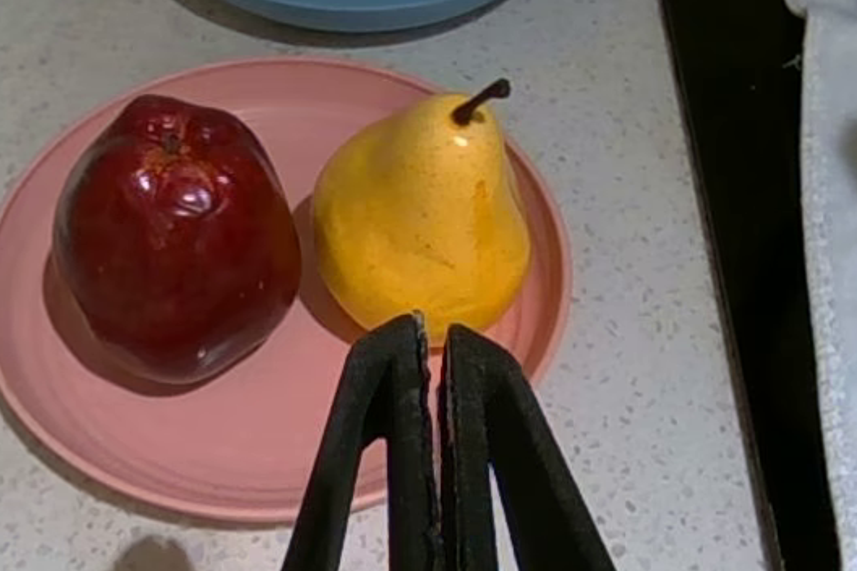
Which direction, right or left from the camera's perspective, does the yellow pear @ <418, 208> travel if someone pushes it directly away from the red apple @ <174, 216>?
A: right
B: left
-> A
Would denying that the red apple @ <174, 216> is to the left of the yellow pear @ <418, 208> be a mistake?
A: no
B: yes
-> B
